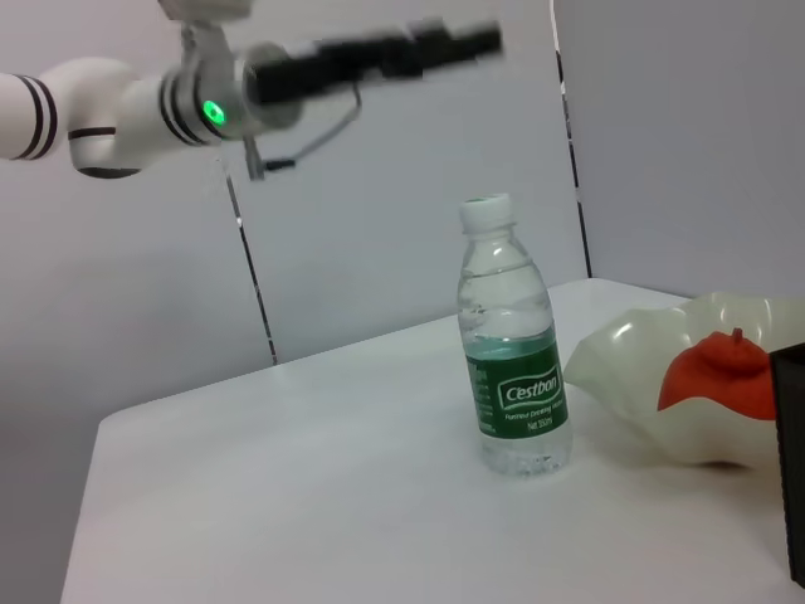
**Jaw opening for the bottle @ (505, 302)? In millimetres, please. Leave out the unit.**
58

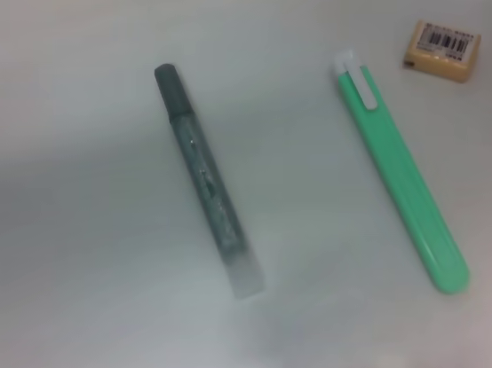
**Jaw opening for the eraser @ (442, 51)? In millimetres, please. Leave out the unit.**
32

